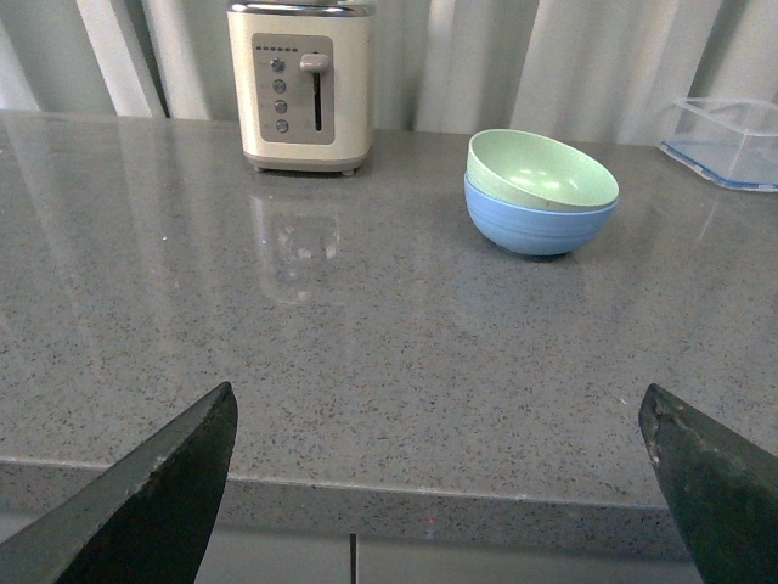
Input: Please report the distance between the fingertips and the green bowl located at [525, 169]. Report lengths in metres.
Output: The gap between the jaw tips and the green bowl is about 0.427 metres.
